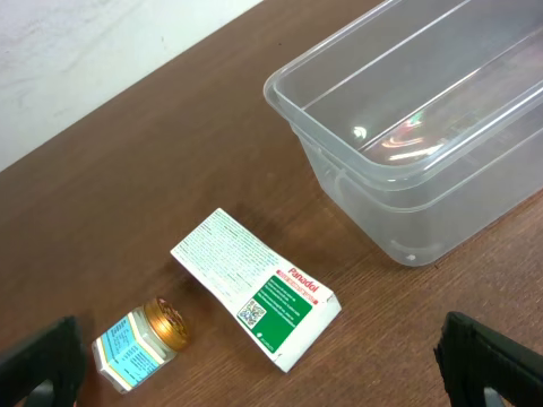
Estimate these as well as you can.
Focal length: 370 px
How do I reposition the tool tip sideways and up or down so it's aimed at the jar at (144, 340)? A rough figure will do. Left by 73 mm / down by 101 mm
The jar at (144, 340): how far in front of the fingers, along the direction the hand points? A rough figure will do. 92 mm
